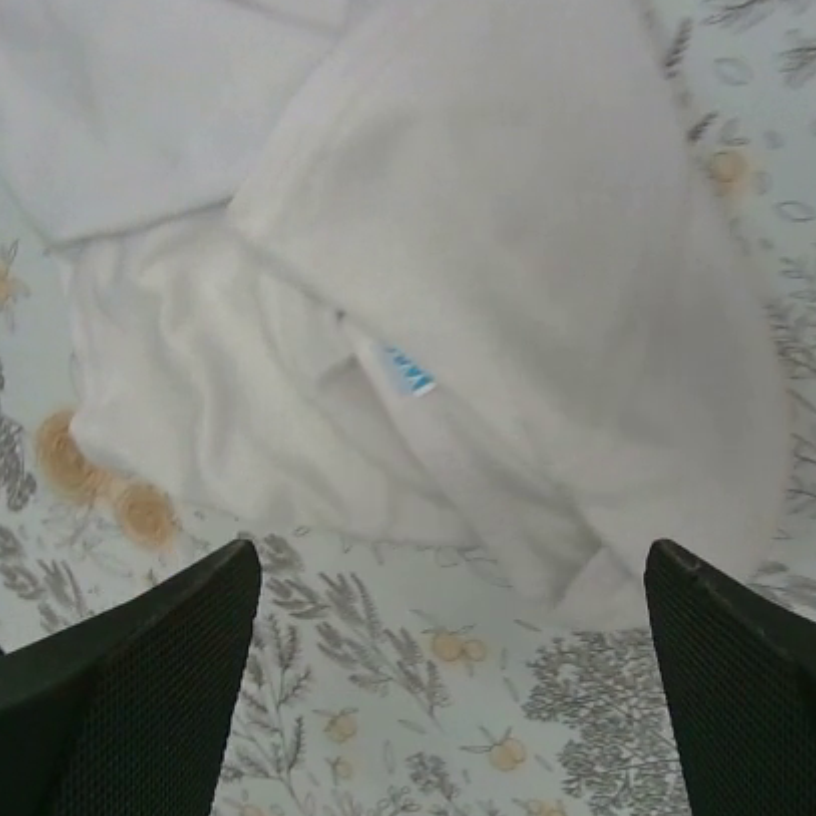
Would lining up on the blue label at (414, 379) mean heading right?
No.
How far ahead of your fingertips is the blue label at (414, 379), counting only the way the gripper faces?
12cm.
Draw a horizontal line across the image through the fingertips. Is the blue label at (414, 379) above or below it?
Above.
